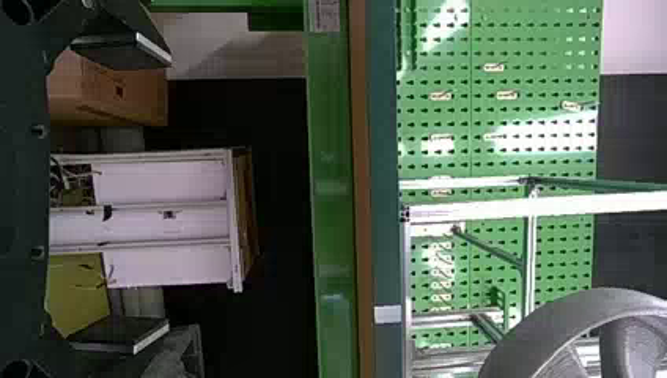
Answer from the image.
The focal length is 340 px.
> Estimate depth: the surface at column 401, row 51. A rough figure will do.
about 1.2 m
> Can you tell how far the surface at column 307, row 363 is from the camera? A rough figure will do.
about 1.3 m
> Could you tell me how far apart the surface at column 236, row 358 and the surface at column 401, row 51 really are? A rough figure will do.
about 1.3 m
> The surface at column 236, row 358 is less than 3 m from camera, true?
yes
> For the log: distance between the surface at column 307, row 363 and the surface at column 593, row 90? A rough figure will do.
about 1.5 m
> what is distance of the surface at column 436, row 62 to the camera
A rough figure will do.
about 1.2 m
